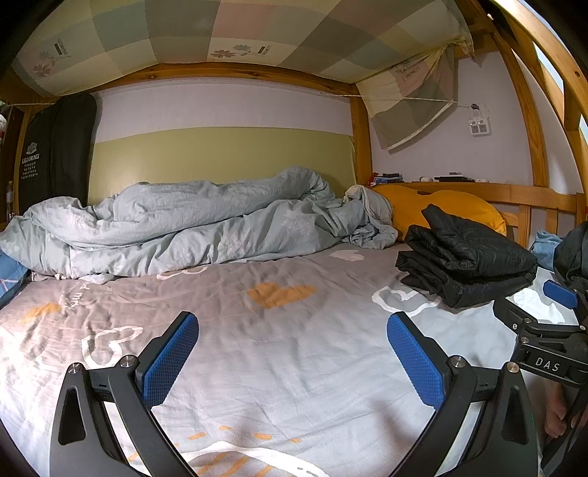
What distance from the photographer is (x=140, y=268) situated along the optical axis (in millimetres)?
523

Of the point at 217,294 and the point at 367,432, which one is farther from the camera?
the point at 217,294

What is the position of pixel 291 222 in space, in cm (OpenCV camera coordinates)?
(-0.7, -8.0, 70.6)

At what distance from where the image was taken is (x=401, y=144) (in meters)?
0.939

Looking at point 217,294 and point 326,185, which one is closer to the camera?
point 217,294

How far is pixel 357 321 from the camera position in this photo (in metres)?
0.307

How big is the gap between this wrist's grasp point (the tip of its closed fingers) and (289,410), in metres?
0.114

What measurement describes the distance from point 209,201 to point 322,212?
1.309 feet

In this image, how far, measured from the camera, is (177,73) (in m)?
0.726

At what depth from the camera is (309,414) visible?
15.6 cm

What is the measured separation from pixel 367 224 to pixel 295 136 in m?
0.605

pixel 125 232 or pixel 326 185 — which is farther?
pixel 326 185

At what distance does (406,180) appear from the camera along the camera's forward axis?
1052mm

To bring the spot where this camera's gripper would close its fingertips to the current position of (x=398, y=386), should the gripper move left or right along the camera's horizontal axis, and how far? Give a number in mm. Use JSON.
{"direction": "right", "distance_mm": 102}

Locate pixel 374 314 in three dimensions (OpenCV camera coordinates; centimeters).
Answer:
(12.3, 10.0, 31.8)

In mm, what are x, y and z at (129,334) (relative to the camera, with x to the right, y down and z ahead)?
(-262, 138, 273)

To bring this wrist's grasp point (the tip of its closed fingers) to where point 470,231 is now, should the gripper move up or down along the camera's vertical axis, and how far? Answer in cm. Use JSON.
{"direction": "up", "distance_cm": 6.6}

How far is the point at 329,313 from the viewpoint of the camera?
34.1cm

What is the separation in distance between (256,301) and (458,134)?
1040mm

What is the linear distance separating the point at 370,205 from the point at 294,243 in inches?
14.01

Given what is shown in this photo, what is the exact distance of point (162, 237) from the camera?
569mm

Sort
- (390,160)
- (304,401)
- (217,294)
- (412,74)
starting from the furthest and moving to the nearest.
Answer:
(390,160) > (412,74) > (217,294) > (304,401)

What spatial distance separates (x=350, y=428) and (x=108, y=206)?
32.20 inches

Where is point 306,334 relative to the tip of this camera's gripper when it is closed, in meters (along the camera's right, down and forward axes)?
(0.017, 0.082, 0.159)

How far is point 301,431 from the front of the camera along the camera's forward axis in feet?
0.451

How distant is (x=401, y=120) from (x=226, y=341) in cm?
113.9

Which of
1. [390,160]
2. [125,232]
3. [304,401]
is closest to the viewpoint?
[304,401]
